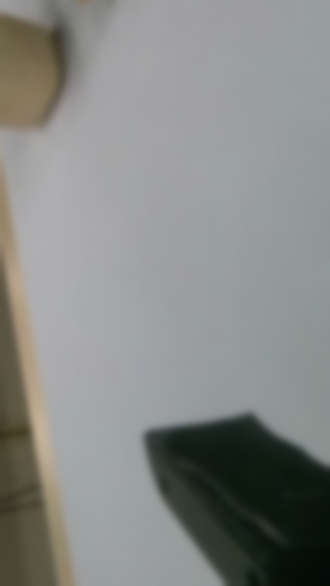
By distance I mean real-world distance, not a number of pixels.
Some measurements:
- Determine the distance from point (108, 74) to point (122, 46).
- 2 cm
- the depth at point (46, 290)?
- 44 cm
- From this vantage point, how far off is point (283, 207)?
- 22 cm
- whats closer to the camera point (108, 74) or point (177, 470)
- point (177, 470)
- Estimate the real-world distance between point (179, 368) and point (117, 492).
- 12 cm
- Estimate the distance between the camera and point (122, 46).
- 33 cm
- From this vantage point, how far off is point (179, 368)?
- 28 cm
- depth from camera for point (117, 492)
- 34 cm
